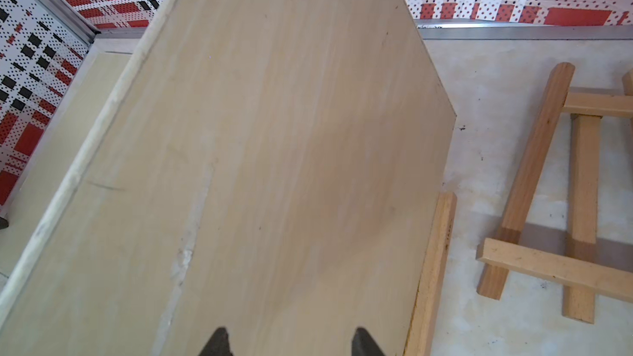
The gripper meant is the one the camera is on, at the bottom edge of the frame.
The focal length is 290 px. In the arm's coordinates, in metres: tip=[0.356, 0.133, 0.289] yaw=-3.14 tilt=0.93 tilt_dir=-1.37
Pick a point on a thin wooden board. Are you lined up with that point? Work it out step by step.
Thin wooden board: pixel (430, 287)
Spot straight below the gripper: (330, 339)
Offset right in the image ~ 0.090 m
Offset up in the image ~ 0.043 m
Image right, in the arm's axes = (cos(yaw), sin(yaw)) = (cos(-3.14), sin(-3.14)) = (-1.000, -0.002)
Image up, in the arm's axes = (-sin(yaw), cos(yaw)) = (0.002, -1.000)
Move = offset right * image right + offset up * image up = 0.090 * (-1.000, -0.002) + 0.043 * (0.002, -1.000) = (-0.090, -0.043) m
Goal = tip + move = (0.356, 0.133) + (-0.090, -0.043) = (0.266, 0.090) m
Distance to move = sqrt((-0.090)**2 + (-0.043)**2) = 0.100 m
Lined up (within 0.02 m)? 0.100 >= 0.02, so no
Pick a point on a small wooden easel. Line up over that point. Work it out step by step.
Small wooden easel: pixel (564, 270)
Spot straight below the gripper: (330, 339)
Offset right in the image ~ 0.206 m
Offset up in the image ~ 0.054 m
Image right, in the arm's axes = (cos(yaw), sin(yaw)) = (cos(-3.14), sin(-3.14)) = (-1.000, -0.002)
Image up, in the arm's axes = (-sin(yaw), cos(yaw)) = (0.002, -1.000)
Move = offset right * image right + offset up * image up = 0.206 * (-1.000, -0.002) + 0.054 * (0.002, -1.000) = (-0.206, -0.054) m
Goal = tip + move = (0.356, 0.133) + (-0.206, -0.054) = (0.150, 0.079) m
Distance to move = sqrt((-0.206)**2 + (-0.054)**2) = 0.213 m
Lined up to begin with (within 0.02 m)? 0.213 >= 0.02, so no
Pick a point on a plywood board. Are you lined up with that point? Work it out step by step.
Plywood board: pixel (249, 206)
Spot straight below the gripper: (330, 339)
Offset right in the image ~ -0.025 m
Offset up in the image ~ 0.057 m
Image right, in the arm's axes = (cos(yaw), sin(yaw)) = (cos(-3.14), sin(-3.14)) = (-1.000, -0.002)
Image up, in the arm's axes = (-sin(yaw), cos(yaw)) = (0.002, -1.000)
Move = offset right * image right + offset up * image up = -0.025 * (-1.000, -0.002) + 0.057 * (0.002, -1.000) = (0.025, -0.057) m
Goal = tip + move = (0.356, 0.133) + (0.025, -0.057) = (0.381, 0.076) m
Distance to move = sqrt(0.025**2 + (-0.057)**2) = 0.062 m
Lined up (within 0.02 m)? 0.062 >= 0.02, so no
